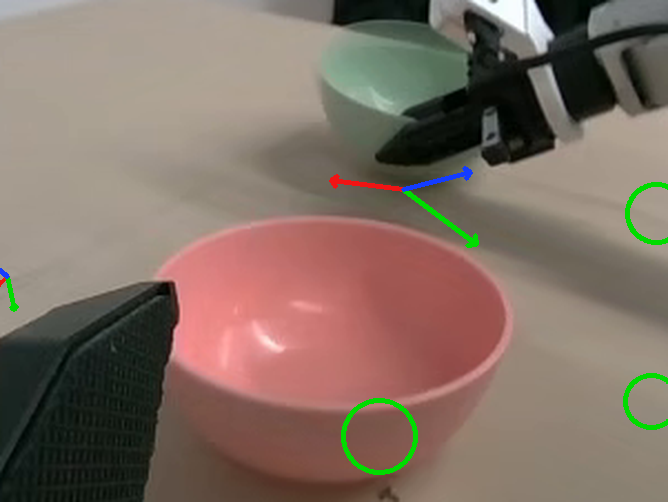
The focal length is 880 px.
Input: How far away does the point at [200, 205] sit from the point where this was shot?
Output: About 19.6 inches
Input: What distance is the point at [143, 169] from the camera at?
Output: About 21.4 inches
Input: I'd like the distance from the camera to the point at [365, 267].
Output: About 14.5 inches
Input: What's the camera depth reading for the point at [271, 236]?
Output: About 14.3 inches
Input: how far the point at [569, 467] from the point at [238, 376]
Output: About 4.9 inches
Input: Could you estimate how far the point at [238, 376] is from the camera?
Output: About 13.2 inches
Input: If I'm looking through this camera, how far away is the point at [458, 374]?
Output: About 13.1 inches
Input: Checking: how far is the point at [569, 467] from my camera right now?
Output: About 12.0 inches
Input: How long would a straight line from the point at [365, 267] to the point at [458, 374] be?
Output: About 2.5 inches
